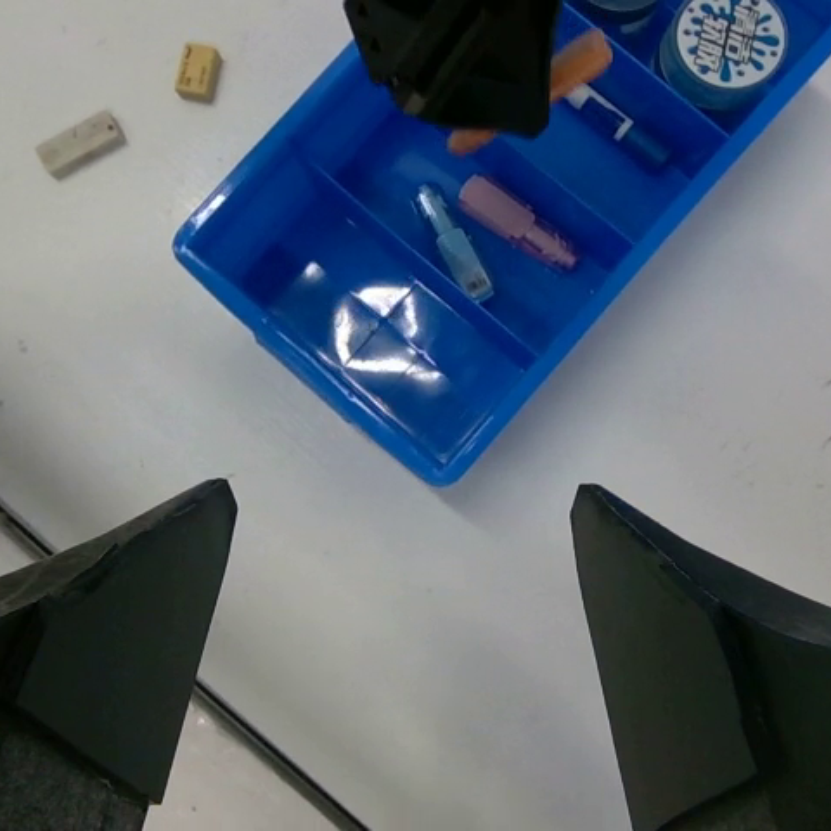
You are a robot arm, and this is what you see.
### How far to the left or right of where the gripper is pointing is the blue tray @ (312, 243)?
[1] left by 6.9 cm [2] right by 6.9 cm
1

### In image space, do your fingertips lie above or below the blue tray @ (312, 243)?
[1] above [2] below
2

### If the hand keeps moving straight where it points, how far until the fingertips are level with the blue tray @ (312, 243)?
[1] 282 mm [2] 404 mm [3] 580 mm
1

